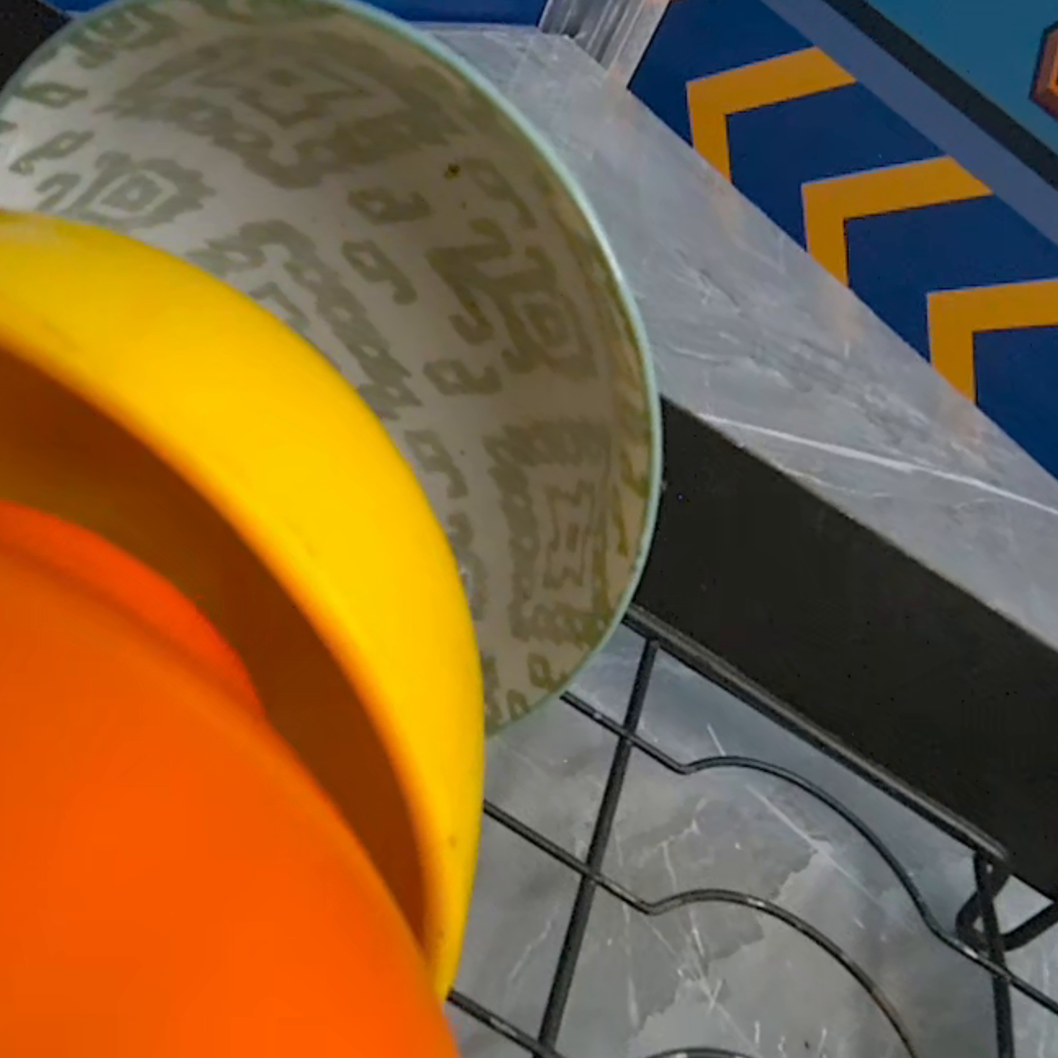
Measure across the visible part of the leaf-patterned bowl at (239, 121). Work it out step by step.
Actual span ~ 11.1 cm
Edge pixels: (97, 11), (642, 562)
Span in the image = sqrt((642 - 97)**2 + (562 - 11)**2) = 775 px
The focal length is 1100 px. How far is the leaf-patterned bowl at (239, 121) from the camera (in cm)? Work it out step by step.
Depth = focal length * actual span / span in the image = 1100 * 11.1 / 775 = 15.8 cm
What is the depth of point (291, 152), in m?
0.174
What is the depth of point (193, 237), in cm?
18.3
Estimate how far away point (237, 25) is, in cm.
16.1
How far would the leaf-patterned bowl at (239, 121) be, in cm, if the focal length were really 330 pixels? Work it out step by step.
Depth = focal length * actual span / span in the image = 330 * 11.1 / 775 = 4.7 cm
